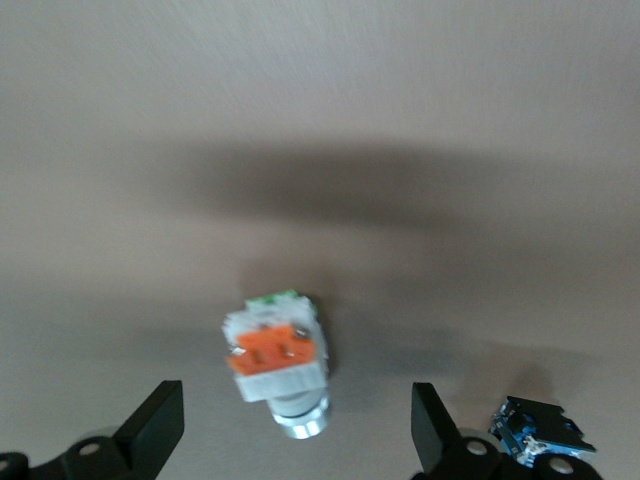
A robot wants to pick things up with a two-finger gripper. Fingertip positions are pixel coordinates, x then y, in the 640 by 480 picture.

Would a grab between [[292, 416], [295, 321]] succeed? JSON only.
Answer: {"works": false, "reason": "too_narrow"}

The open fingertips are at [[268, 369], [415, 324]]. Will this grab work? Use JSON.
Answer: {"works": false, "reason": "finger_hits_object"}

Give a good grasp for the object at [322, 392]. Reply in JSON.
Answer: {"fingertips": [[234, 384], [353, 359]]}

